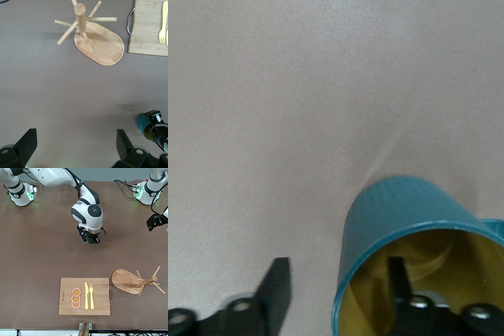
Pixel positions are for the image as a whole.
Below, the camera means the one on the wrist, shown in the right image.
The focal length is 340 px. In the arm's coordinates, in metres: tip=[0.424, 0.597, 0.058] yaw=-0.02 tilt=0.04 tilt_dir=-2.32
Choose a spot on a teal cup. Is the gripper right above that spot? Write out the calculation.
Teal cup: at (406, 215)
Where the gripper would land: (338, 273)
Offset right in the picture ~ 0.030 m
Offset up in the picture ~ 0.037 m
Picture right, in the arm's axes = (cos(yaw), sin(yaw)) = (cos(-0.02), sin(-0.02)) = (1.000, -0.020)
Picture up, in the arm's axes = (-sin(yaw), cos(yaw)) = (0.020, 1.000)
Move = offset right * picture right + offset up * picture up = 0.030 * (1.000, -0.020) + 0.037 * (0.020, 1.000) = (0.031, 0.036) m
Goal = tip + move = (0.424, 0.597) + (0.031, 0.036) = (0.455, 0.633) m
Length of the move = sqrt(0.031**2 + 0.036**2) = 0.048 m
Lined up (within 0.02 m)? 0.048 >= 0.02, so no
